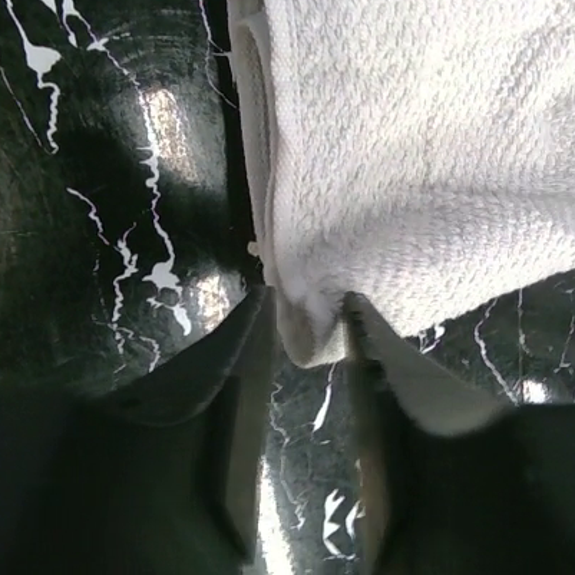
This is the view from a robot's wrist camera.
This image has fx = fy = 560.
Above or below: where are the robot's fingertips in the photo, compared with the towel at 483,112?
below
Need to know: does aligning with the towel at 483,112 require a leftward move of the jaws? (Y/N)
N
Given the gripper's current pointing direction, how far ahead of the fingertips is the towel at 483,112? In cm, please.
7.1 centimetres
